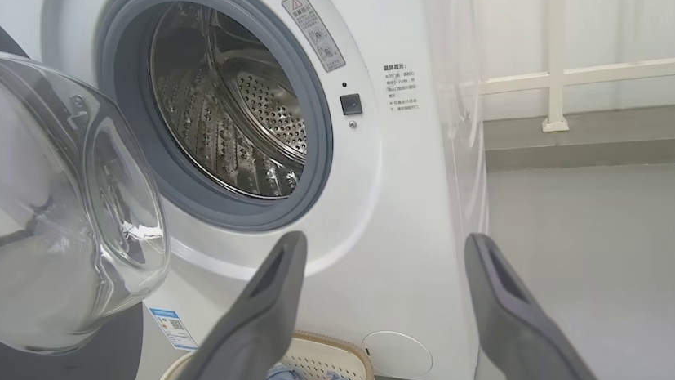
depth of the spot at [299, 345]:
23.6 inches
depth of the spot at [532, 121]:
45.9 inches
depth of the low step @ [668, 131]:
38.5 inches
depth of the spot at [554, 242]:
33.3 inches
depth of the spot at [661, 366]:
21.3 inches
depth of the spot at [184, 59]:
27.1 inches
